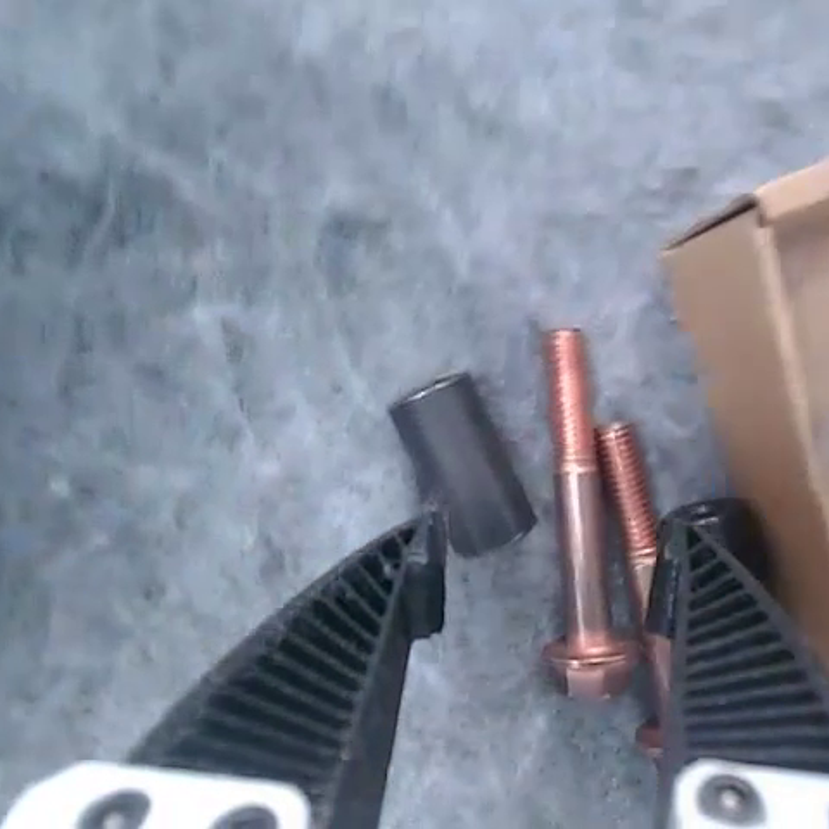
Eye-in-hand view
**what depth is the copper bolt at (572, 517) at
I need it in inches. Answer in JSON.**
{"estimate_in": 6.4}

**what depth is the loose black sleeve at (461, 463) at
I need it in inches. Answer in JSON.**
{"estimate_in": 6.0}

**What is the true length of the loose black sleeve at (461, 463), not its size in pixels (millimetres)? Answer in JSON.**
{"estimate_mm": 35}

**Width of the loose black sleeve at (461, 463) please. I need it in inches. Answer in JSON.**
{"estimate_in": 0.8}

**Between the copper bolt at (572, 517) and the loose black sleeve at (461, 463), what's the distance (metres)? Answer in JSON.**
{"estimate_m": 0.028}

